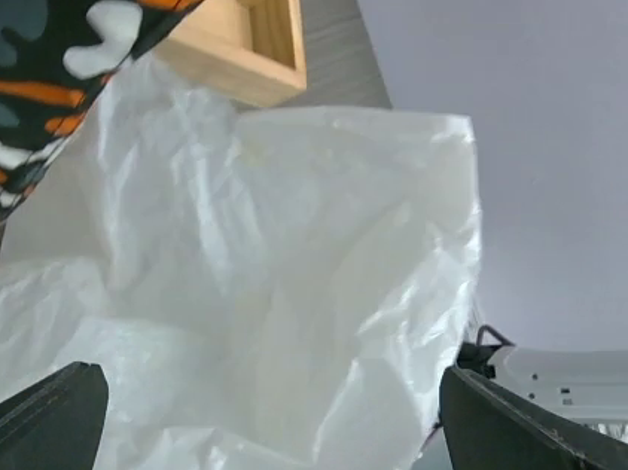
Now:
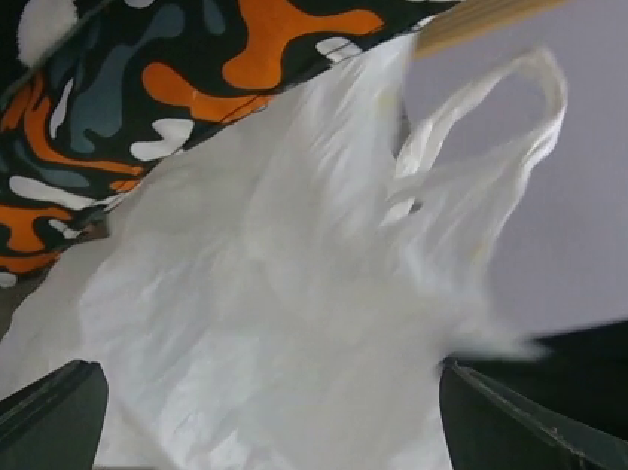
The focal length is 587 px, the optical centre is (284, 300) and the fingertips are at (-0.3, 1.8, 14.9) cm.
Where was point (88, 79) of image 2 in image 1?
out of view
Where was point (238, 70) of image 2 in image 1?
out of view
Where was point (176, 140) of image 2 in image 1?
[121, 42]
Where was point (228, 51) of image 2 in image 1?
out of view
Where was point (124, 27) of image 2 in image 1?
out of view
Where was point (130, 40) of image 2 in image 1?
out of view
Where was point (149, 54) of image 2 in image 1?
out of view
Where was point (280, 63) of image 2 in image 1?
out of view
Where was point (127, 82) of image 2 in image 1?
out of view
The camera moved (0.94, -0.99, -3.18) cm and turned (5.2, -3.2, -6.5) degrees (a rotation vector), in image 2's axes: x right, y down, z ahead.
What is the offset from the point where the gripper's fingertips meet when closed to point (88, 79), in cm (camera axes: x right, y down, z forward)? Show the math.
Match in image 1: out of view, so can't triangulate
Depth by eye ≈ 20.8 cm
Right of the camera = (x − centre x) × depth / focal length = (88 − 284) × 20.8 / 587 = -6.9 cm
Down from the camera = (y − centre y) × depth / focal length = (79 − 300) × 20.8 / 587 = -7.8 cm
Offset = (right, down, depth) − fingertips = (-6.9, -7.8, 20.8) − (-0.3, 1.8, 14.9) = (-6.6, -9.6, 5.9) cm
Would the fingertips close on that exact spot? no
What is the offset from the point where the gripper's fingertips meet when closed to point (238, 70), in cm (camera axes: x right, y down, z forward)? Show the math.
Match in image 1: out of view, so can't triangulate
Depth by eye ≈ 17.7 cm
Right of the camera = (x − centre x) × depth / focal length = (238 − 284) × 17.7 / 587 = -1.4 cm
Down from the camera = (y − centre y) × depth / focal length = (70 − 300) × 17.7 / 587 = -6.9 cm
Offset = (right, down, depth) − fingertips = (-1.4, -6.9, 17.7) − (-0.3, 1.8, 14.9) = (-1.1, -8.7, 2.8) cm
Would the fingertips close on that exact spot? no
